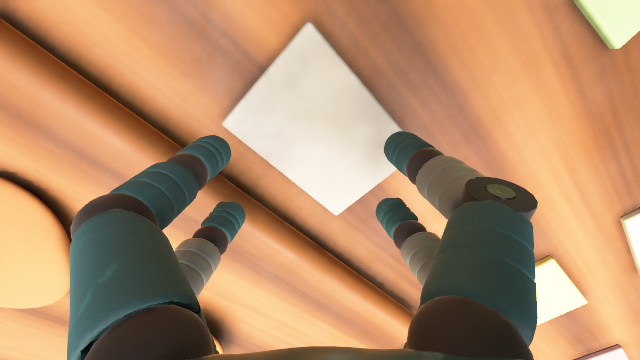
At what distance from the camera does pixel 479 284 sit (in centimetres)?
4.6

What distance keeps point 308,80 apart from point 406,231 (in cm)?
8.8

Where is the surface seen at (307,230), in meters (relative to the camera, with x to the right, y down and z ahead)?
(-0.009, 0.038, 0.191)

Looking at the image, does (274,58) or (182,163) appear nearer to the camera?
(182,163)

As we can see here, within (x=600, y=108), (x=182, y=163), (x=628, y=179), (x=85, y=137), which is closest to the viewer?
(x=182, y=163)

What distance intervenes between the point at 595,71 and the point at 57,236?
1.002 feet

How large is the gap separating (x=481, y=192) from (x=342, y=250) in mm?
145

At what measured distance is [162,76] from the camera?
13.2 cm

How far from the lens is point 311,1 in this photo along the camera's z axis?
0.118 metres

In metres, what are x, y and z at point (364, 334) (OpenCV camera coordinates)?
(0.039, 0.136, 0.226)

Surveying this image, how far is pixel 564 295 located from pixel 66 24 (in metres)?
0.410

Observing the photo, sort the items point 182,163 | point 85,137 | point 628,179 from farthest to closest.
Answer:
point 628,179 → point 85,137 → point 182,163

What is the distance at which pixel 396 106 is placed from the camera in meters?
0.146

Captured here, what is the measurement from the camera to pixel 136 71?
130mm

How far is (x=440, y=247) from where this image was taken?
0.062 metres

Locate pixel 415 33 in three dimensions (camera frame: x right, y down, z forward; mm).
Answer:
(47, -73, 127)

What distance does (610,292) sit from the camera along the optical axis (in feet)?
0.831

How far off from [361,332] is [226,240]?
0.170 m

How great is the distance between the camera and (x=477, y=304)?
1.72 inches

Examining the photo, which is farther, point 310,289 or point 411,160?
point 310,289

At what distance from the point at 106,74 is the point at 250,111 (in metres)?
0.073

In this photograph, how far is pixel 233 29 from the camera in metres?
0.122

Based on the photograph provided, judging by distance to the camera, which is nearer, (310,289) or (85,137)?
(85,137)
